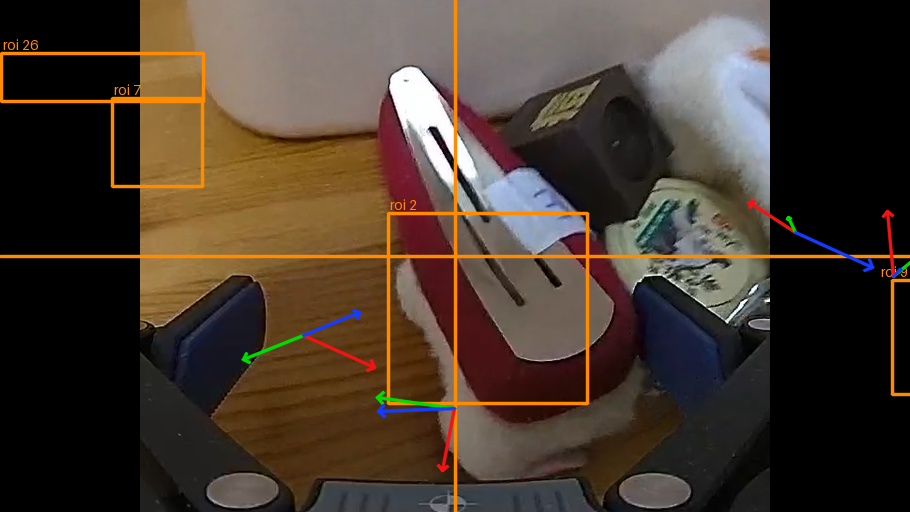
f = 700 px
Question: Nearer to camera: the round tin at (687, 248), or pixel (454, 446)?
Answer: Pixel (454, 446) is closest.

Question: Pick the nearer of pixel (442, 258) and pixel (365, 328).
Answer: Pixel (442, 258) is nearer the lens.

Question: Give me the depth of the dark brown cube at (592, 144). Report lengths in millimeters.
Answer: Roughly 178 millimeters from the viewpoint.

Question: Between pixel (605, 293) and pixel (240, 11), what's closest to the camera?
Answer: Going with pixel (605, 293).

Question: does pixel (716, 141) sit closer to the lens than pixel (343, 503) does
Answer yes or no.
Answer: no

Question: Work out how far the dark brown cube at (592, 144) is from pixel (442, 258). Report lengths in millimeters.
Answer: approx 50 millimeters

